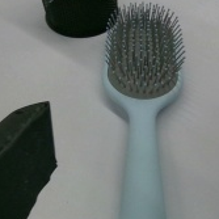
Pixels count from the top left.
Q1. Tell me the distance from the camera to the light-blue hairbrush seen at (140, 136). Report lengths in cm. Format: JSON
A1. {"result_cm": 21.1}

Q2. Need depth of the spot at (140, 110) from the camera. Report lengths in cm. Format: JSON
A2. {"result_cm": 22.5}

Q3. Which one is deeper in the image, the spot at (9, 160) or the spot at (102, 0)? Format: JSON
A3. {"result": "spot at (102, 0)"}

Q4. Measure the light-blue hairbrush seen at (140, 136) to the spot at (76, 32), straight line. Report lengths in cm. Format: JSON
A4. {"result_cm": 14.8}

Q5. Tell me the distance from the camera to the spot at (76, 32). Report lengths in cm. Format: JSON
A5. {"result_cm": 30.2}

